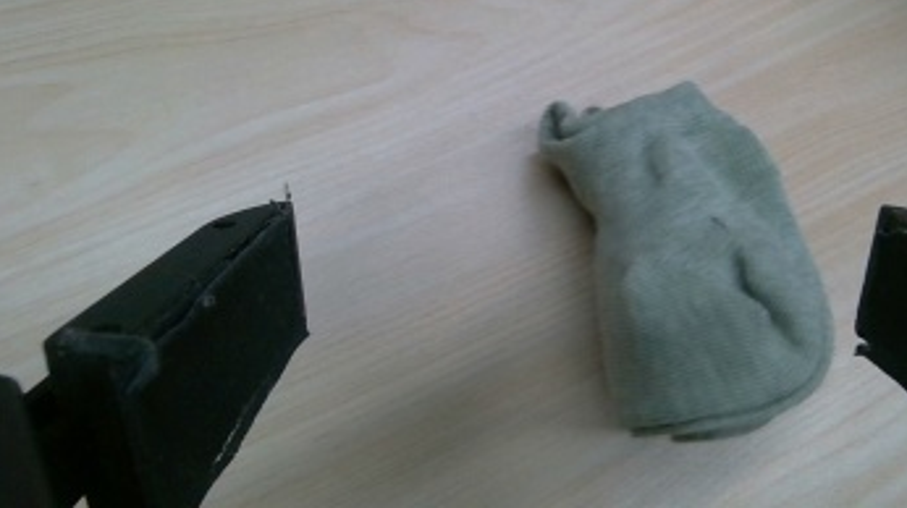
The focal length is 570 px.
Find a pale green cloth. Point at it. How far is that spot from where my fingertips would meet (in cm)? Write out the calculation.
Where the fingertips would meet: pixel (578, 231), depth ≈ 11.4 cm
Pale green cloth: pixel (709, 289), depth ≈ 11.9 cm
Forward = object depth - fingertip depth = 11.9 - 11.4 = 0.5 cm
Right of the fingertips ≈ 2.8 cm
Down from the fingertips ≈ 1.2 cm
Total distance = sqrt(forward^2 + right^2 + down^2) = sqrt(0.5^2 + 2.8^2 + 1.2^2) = 3.1 cm
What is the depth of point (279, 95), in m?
0.166
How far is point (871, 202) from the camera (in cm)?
18.3
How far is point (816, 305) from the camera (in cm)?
12.3
